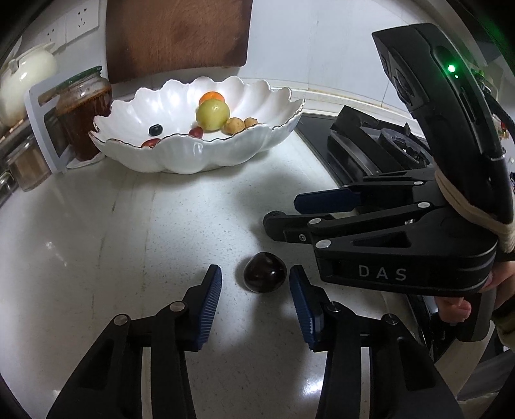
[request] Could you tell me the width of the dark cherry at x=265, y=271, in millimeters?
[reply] approximately 27 mm
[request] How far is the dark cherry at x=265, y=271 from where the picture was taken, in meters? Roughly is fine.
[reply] approximately 0.12 m
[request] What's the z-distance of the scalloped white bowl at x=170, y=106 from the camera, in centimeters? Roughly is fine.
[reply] approximately 29 cm
